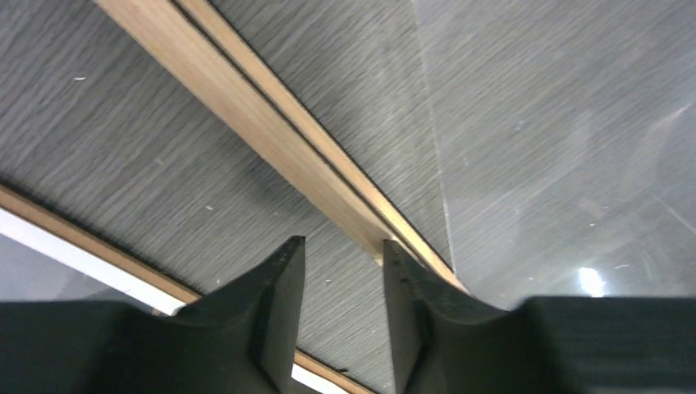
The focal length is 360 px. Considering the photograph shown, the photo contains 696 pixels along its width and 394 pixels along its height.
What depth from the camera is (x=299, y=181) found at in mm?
127

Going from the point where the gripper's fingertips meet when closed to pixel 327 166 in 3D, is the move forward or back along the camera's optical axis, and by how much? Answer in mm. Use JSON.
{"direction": "back", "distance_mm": 21}

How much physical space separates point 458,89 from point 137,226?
0.468ft

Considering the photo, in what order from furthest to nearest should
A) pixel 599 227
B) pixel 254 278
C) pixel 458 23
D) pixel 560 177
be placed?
pixel 599 227, pixel 560 177, pixel 458 23, pixel 254 278

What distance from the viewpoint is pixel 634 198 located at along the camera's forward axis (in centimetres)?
18.8

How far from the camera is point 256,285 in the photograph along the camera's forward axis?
0.295ft

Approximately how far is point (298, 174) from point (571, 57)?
0.385 feet

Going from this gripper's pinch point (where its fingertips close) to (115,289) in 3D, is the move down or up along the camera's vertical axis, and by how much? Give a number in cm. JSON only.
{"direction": "down", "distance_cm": 2.3}

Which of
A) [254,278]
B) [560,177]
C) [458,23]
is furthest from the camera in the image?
[560,177]

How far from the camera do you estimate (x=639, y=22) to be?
136mm

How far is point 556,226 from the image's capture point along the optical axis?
190mm

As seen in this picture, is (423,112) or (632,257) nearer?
(423,112)

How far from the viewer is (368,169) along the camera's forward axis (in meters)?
0.152

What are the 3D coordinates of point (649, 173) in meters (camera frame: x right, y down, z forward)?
(0.155, -0.013, 0.180)

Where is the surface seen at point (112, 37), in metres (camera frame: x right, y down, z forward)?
(-0.074, -0.051, 0.111)

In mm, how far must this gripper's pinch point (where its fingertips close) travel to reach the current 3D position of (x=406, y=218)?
38

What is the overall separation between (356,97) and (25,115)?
11.4cm

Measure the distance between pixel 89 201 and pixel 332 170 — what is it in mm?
97

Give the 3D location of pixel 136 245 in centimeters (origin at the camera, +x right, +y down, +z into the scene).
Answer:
(-9.2, 2.0, 15.3)

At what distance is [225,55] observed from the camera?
0.344 feet

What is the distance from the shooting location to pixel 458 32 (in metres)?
0.127

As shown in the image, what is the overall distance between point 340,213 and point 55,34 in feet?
0.355

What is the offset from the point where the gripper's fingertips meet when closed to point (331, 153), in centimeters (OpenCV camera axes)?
(-0.4, -3.5, -1.4)

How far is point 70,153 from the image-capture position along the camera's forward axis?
128 mm

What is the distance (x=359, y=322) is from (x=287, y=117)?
0.133 meters

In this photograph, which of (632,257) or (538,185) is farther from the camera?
(632,257)

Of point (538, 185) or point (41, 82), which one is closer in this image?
point (41, 82)
